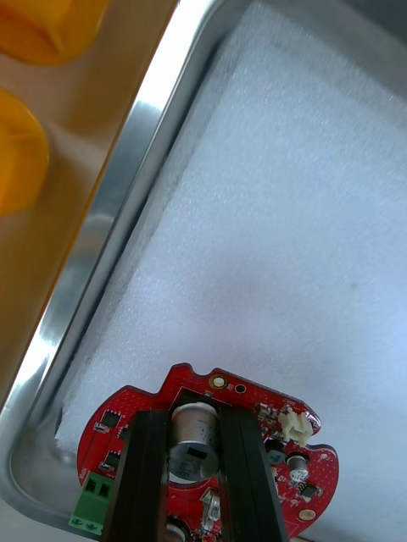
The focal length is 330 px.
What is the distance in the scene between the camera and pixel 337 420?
0.18 m

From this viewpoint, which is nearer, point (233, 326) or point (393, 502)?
point (233, 326)

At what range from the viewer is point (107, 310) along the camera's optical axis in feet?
0.51

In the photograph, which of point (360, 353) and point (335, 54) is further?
point (360, 353)

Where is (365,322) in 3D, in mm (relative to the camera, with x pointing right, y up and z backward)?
(83, -29, -162)

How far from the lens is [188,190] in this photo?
0.461 ft

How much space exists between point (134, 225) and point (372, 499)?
0.693 feet

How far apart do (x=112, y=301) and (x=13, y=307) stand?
4.7cm

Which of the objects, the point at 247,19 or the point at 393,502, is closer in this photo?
the point at 247,19

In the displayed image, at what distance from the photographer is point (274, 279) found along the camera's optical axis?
15.4cm

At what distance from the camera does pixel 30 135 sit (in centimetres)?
13.3

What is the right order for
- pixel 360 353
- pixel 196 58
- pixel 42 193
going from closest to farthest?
pixel 196 58 → pixel 42 193 → pixel 360 353

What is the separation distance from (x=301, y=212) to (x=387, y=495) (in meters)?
0.18

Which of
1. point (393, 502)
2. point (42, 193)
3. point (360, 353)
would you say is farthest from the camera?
point (393, 502)

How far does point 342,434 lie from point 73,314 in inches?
6.18

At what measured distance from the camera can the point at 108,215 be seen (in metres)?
0.12

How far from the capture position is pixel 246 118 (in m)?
0.13

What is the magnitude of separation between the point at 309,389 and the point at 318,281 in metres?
0.06

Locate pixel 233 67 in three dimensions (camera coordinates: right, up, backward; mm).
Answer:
(15, 75, -127)

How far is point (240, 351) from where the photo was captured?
16.4 centimetres

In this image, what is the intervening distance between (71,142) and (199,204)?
0.06 m

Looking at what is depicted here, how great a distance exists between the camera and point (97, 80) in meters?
0.13

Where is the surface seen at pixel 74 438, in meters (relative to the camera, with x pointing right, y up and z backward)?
(-0.065, -0.094, -0.177)
